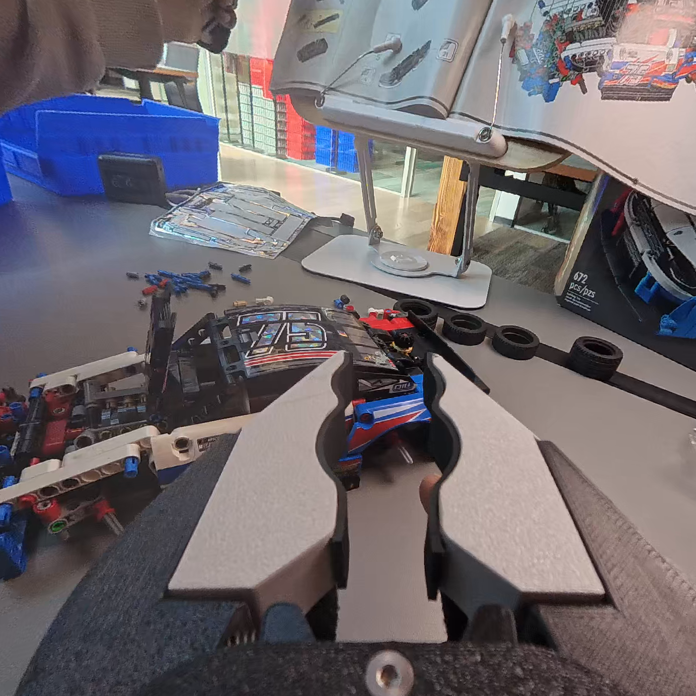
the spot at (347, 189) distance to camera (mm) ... 4165
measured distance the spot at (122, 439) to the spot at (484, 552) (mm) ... 181
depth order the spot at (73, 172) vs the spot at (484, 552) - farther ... spot at (73, 172)
